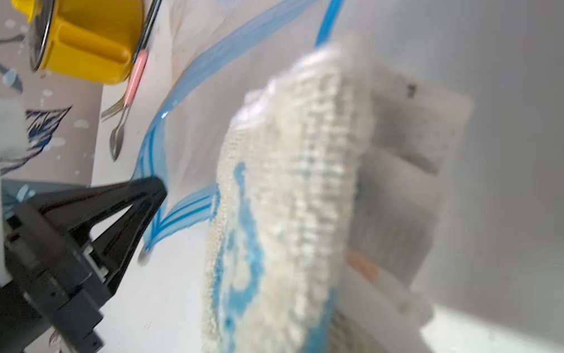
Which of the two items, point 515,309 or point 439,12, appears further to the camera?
point 439,12

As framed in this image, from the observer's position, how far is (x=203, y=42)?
0.440 metres

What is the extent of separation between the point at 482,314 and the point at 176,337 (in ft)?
1.077

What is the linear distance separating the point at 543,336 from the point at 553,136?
0.086m

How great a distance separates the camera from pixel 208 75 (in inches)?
16.55

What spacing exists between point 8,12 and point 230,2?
1.699 ft

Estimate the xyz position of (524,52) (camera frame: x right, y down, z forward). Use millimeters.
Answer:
(120, -57, 188)

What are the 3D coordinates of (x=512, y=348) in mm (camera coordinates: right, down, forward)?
(110, 76, 177)

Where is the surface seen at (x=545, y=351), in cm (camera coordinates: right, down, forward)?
(11.9, 7.4, 16.8)

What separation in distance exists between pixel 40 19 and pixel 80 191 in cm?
40.6

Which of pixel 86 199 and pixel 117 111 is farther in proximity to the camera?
pixel 117 111

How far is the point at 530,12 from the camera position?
0.188 meters

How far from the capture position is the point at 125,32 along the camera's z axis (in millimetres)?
557

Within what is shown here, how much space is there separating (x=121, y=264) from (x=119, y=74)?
0.401 metres

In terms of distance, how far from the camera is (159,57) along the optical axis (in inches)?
20.89

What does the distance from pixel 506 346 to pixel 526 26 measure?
0.482 feet

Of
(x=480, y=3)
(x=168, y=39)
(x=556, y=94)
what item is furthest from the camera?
(x=168, y=39)

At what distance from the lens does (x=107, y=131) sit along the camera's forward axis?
0.661 m

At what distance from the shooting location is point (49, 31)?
0.503m

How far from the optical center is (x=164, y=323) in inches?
17.24

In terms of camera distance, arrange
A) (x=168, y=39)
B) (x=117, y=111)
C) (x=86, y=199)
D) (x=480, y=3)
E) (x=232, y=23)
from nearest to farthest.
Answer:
1. (x=480, y=3)
2. (x=86, y=199)
3. (x=232, y=23)
4. (x=168, y=39)
5. (x=117, y=111)

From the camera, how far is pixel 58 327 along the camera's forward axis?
196 mm

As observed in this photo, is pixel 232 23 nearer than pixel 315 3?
No
